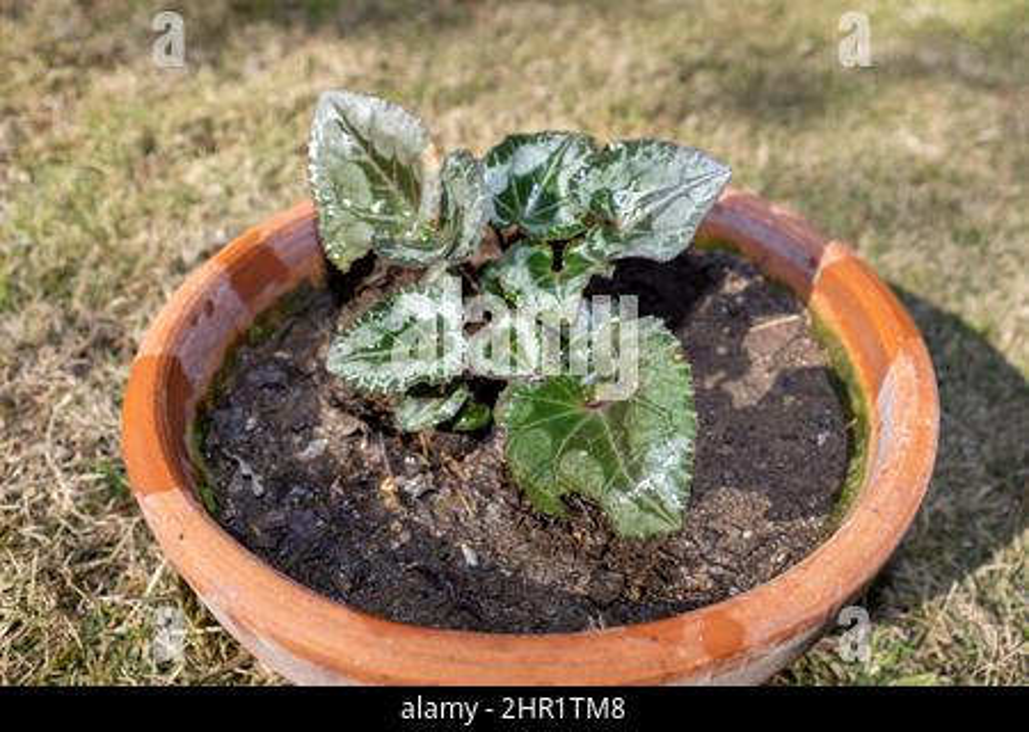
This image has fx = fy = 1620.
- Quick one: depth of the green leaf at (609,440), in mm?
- Approximately 578 mm.
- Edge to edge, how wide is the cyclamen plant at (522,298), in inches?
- Roughly 5.9 in.
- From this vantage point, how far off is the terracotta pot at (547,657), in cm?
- I'd say 53.1 cm.
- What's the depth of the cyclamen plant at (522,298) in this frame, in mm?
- About 610 mm from the camera.
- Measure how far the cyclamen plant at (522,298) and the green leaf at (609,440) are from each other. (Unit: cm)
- Best guess: 6.9 cm.
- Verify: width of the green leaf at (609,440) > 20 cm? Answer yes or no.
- no
